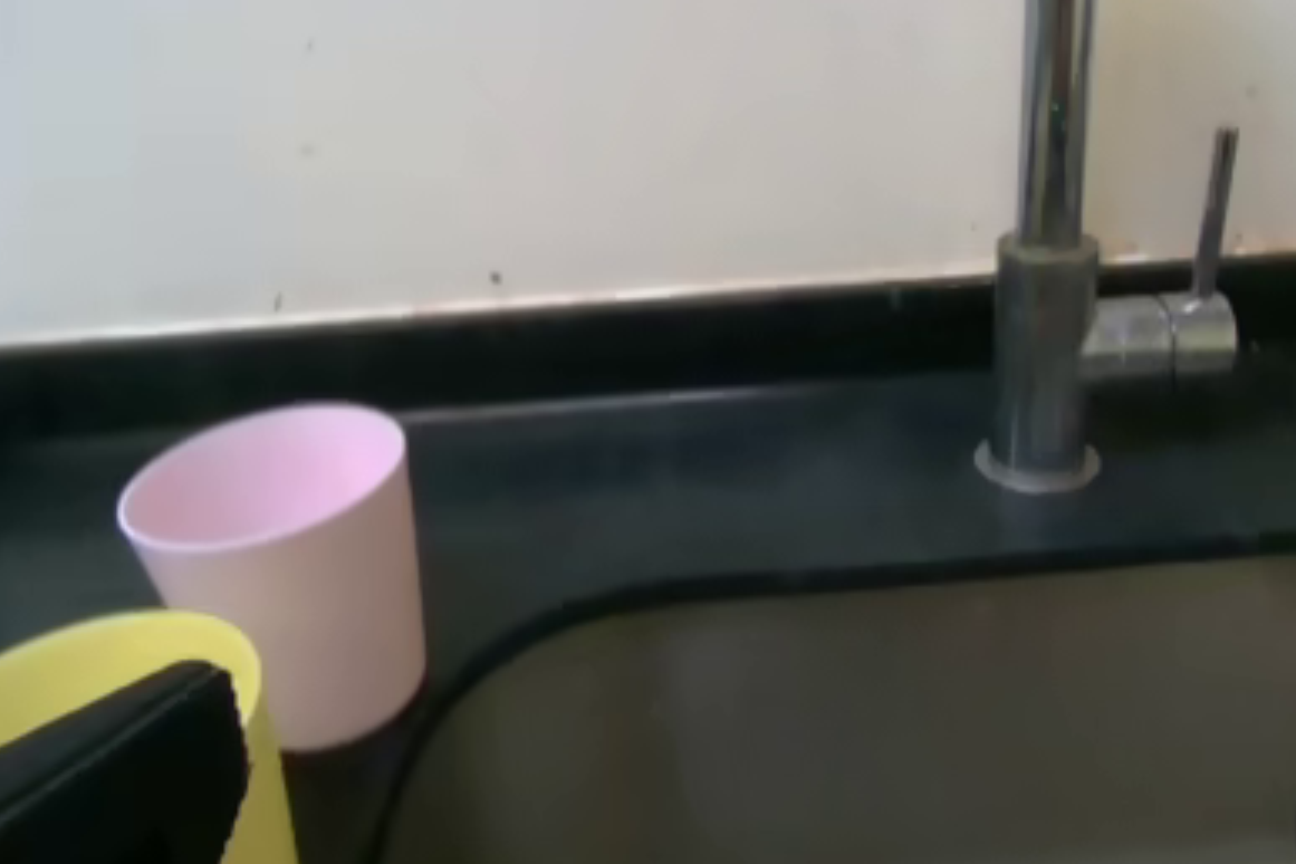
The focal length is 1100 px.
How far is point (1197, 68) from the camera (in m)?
0.481
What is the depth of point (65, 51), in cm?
44.5
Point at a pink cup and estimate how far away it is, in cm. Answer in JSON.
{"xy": [289, 537], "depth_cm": 28.7}
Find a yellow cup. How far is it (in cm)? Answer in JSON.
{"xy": [95, 654], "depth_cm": 25.2}
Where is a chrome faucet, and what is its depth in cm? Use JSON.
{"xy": [1069, 339], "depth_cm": 41.5}
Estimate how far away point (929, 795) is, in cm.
43.5
